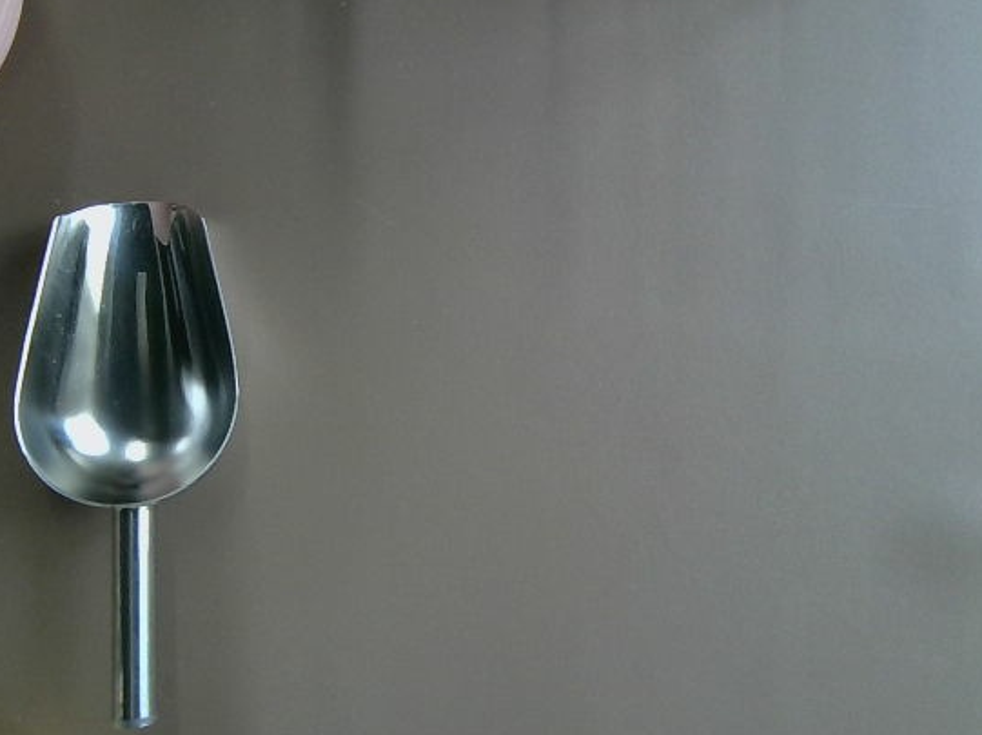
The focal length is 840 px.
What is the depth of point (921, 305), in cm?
45.9
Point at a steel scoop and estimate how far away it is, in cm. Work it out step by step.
Location: (124, 394)
Edges: (18, 437), (198, 476)
Size in the image = sqrt((198 - 18)**2 + (476 - 437)**2) = 184 px
Physical size ~ 7.9 cm
Distance = focal length * physical size / size in the image = 840 * 7.9 / 184 = 36.1 cm
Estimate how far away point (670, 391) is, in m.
0.45
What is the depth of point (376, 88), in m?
0.43
